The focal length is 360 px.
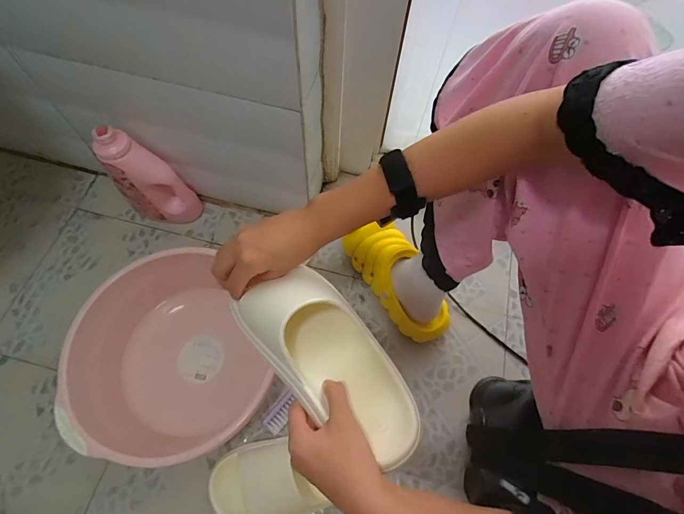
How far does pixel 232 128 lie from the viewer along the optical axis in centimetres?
55.9

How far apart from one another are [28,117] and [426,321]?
2.639 feet

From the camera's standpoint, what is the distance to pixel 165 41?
447 millimetres

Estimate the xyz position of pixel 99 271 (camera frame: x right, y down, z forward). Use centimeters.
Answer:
(-46.7, 2.8, 69.9)

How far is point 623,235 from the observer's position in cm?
33.6

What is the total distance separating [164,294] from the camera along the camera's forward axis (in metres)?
0.595

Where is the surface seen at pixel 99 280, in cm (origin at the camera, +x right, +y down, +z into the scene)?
(-46.2, 4.5, 69.2)

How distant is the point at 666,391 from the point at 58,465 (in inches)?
30.91

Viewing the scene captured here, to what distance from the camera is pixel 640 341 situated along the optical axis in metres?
0.347

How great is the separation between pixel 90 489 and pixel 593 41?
83.0 cm

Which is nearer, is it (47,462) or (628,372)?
(628,372)

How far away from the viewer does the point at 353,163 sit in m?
0.764

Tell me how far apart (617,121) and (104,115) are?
70.7 cm

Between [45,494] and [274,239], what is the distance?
0.557 meters

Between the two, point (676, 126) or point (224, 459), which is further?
point (224, 459)

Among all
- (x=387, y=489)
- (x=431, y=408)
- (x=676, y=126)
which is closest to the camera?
(x=676, y=126)

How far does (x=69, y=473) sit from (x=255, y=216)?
20.52 inches

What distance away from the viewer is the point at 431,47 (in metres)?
0.521

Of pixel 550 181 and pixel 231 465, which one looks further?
pixel 231 465

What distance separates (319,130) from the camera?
645 millimetres

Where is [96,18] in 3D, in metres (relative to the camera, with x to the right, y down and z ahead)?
(-0.297, -0.289, 0.440)

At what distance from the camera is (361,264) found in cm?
67.3

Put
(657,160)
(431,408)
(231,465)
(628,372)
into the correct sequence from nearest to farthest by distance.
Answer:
(657,160) → (628,372) → (231,465) → (431,408)
